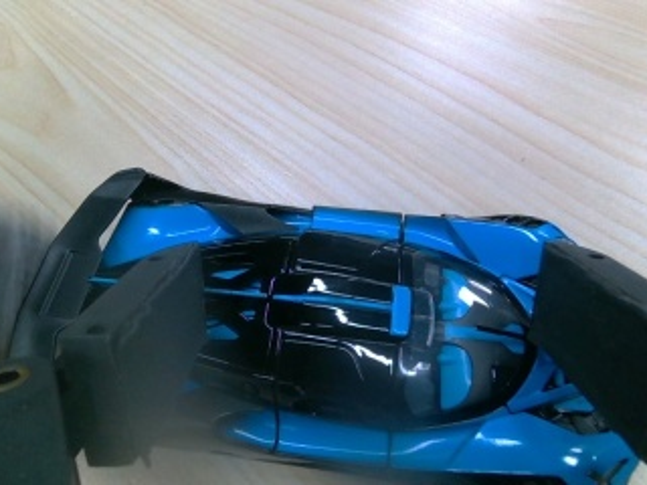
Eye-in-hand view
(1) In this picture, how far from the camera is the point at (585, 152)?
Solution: It's roughly 6.0 inches from the lens.
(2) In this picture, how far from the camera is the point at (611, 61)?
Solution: It's roughly 6.9 inches from the lens.
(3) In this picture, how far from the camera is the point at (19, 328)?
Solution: It's roughly 4.1 inches from the lens.
